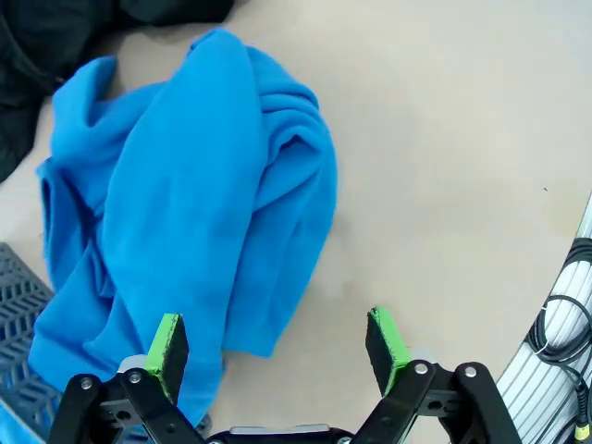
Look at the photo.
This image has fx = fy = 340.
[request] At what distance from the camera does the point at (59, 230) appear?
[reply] 0.159 m
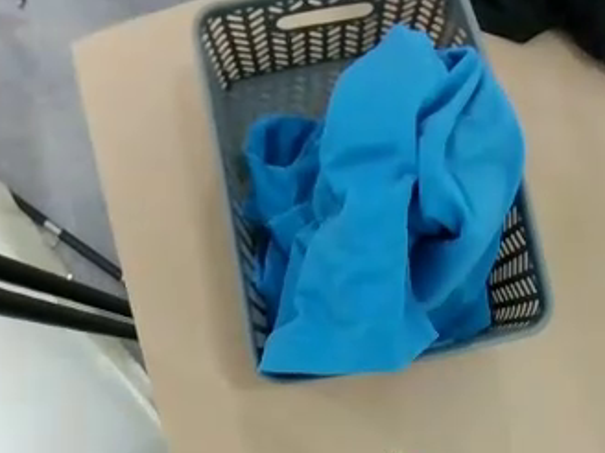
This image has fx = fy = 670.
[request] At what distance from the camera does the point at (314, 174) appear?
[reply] 0.513 m
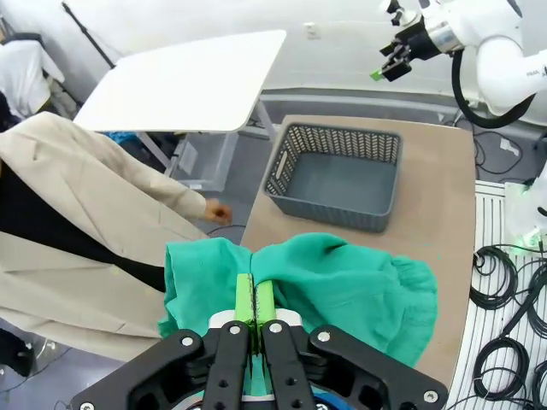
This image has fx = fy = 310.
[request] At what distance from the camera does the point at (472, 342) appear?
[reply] 0.658 m
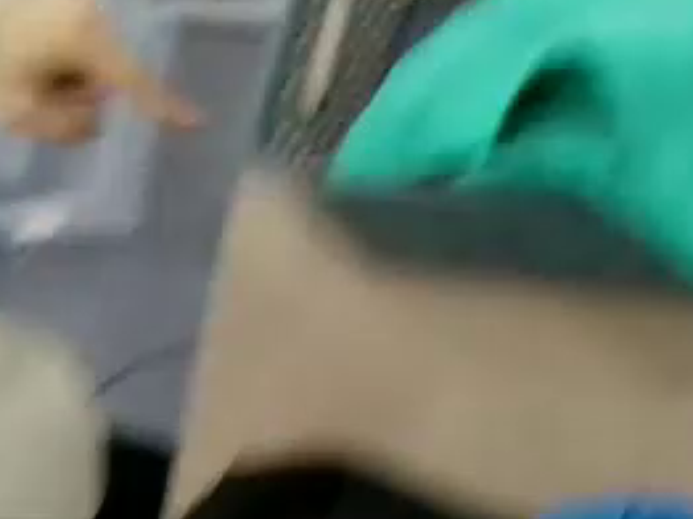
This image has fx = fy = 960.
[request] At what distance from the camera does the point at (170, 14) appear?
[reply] 2.003 m
